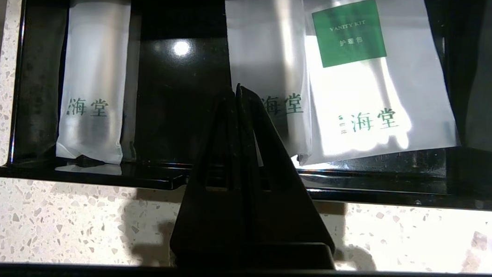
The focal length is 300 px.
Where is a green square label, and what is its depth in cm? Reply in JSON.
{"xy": [347, 26], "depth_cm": 14.2}
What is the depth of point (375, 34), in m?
0.138
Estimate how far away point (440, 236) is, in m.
0.148
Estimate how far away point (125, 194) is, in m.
0.178
